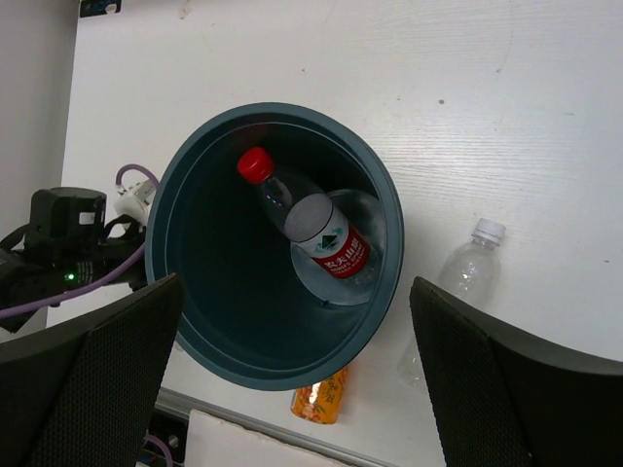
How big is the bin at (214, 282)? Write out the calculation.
Real size ≈ 22.5 cm
Edge pixels: (226, 379), (322, 114)
Apparent size = sqrt((322 - 226)^2 + (379 - 114)^2) = 282 px
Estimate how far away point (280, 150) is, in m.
0.363
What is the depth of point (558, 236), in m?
0.434
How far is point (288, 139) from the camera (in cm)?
34.1
